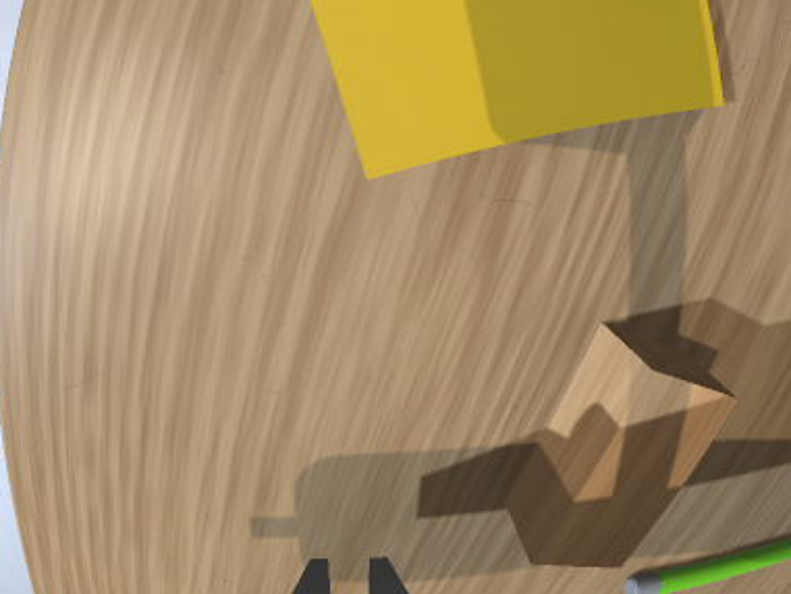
Which direction, left or right, aligns the end effector with the pen?
Easy: right.
Sideways, where's the block located at <615, 451> compared to the fingertips? Measure in inches.
That's 2.5 inches right.
Approach-axis distance from fingertips to the pen, please. Measure in inches.
Approx. 0.8 inches.
